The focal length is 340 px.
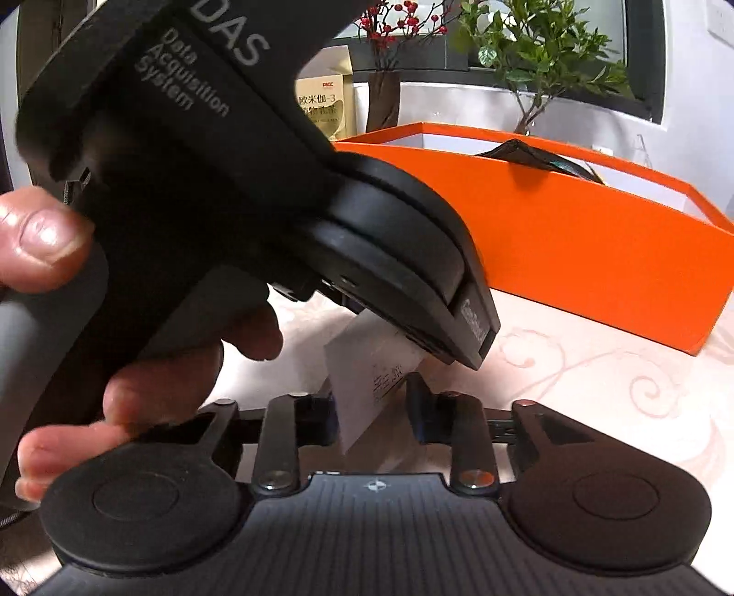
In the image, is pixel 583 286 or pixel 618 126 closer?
pixel 583 286

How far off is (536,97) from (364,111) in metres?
0.330

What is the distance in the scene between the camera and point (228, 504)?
0.047 meters

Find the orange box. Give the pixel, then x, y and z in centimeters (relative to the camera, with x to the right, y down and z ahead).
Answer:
(574, 243), at (12.5, -3.4, 18.8)

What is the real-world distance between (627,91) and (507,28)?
23.4cm

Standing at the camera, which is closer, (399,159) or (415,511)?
(415,511)

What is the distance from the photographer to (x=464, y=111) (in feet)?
1.820

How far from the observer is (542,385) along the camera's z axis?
0.169m

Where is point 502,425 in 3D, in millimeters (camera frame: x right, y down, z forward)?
(35, 36, 86)

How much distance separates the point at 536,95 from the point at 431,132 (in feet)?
0.648

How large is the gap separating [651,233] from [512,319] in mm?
110

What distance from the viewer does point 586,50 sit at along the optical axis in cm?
35.7

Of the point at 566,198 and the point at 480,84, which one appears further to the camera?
the point at 480,84

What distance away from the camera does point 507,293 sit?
240 millimetres

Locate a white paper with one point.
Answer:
[367,372]

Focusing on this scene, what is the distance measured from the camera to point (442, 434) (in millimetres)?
99

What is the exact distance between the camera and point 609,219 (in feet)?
0.544

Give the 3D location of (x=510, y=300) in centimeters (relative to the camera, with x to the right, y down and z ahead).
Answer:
(9.7, 0.2, 23.3)

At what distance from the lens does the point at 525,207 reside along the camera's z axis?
0.638ft
